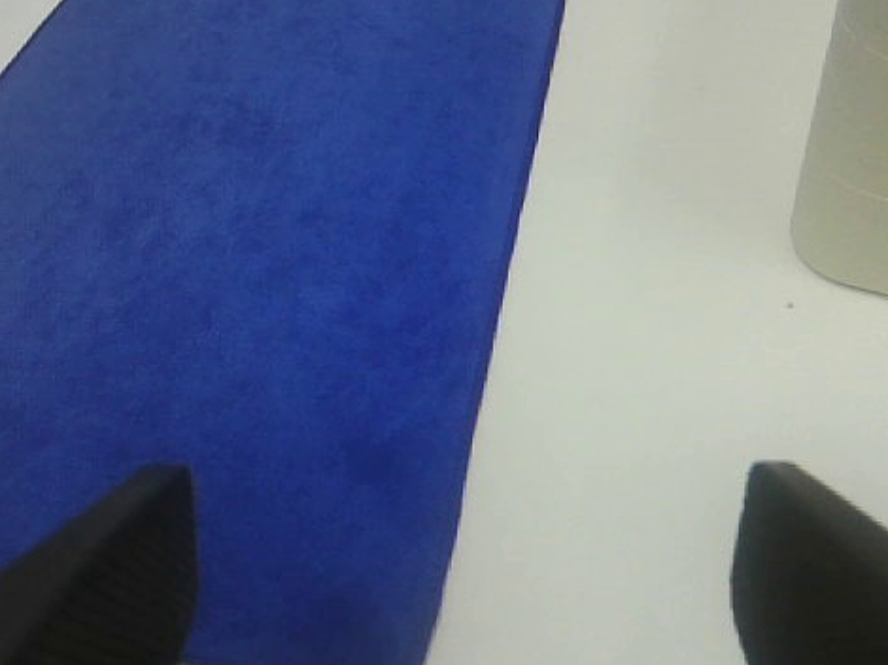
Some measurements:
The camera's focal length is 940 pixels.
Sideways distance, fingertips to the deep-blue plush towel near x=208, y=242, in centimeters?
=> 12.2 cm left.
Distance the end effector must still advance to draw level with the deep-blue plush towel, in centimeters?
=> 36.0 cm.
